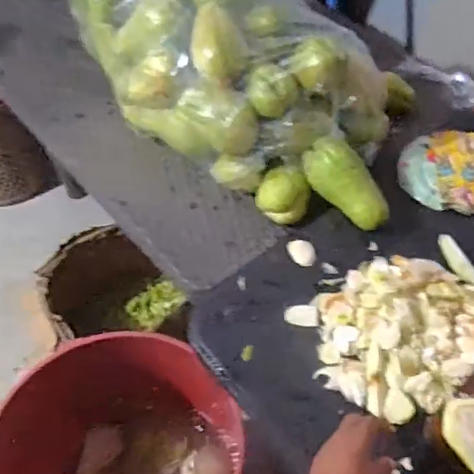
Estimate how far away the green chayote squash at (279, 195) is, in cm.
87.2
